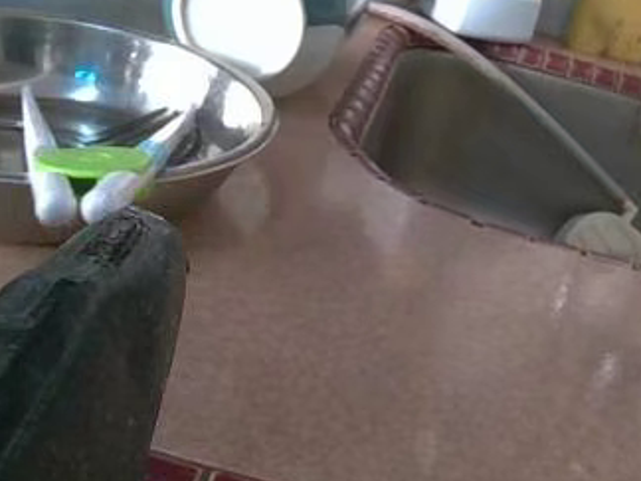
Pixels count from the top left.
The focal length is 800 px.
Seen from the camera, of the spot at 382,248 and the spot at 281,361 the further one is the spot at 382,248.
The distance separating the spot at 173,16 and the spot at 281,361 is roughly 0.189 m.
A string stretched from the spot at 552,390 to the spot at 386,280 would measure 0.060 m.
The spot at 552,390 has a depth from the camera of 0.206 m.
The depth of the spot at 173,16 is 0.333 m.
Relative to the camera, the spot at 386,280 sits at a depth of 0.241 m.
Looking through the camera, the spot at 266,179 is about 0.289 m away.
The spot at 489,70 appears at a camera distance of 0.551 m.
